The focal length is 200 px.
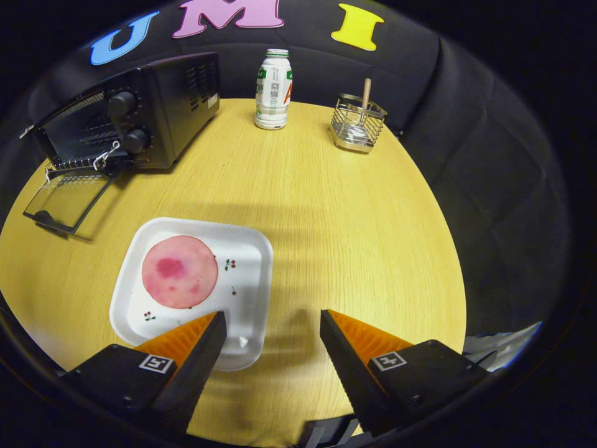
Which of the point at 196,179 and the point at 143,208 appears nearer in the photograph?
the point at 143,208

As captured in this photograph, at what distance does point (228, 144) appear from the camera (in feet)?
1.030

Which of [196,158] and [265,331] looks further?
[196,158]

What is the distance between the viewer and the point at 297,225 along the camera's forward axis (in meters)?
0.226

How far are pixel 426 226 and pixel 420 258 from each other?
0.068 meters

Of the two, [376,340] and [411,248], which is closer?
[376,340]

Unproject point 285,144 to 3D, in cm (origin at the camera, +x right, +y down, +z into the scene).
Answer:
(-2.0, -16.2, 33.4)

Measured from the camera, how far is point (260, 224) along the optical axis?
220 mm

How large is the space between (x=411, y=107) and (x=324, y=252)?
85.7 cm

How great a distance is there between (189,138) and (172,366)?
1.127ft

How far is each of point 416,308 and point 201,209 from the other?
0.923 ft

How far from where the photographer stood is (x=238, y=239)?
0.200 metres

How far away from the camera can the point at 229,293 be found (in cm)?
16.7

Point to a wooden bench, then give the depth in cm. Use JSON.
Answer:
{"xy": [345, 224], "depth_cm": 23.7}

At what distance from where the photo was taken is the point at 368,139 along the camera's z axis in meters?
0.340

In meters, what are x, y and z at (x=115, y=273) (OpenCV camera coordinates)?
(-0.196, 0.060, 0.148)

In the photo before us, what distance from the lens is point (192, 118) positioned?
0.838 ft

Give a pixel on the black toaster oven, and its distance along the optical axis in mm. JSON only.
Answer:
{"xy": [153, 111], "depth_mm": 154}

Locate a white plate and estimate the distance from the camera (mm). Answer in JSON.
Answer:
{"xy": [252, 274], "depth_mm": 182}

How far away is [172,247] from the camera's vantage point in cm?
18.2
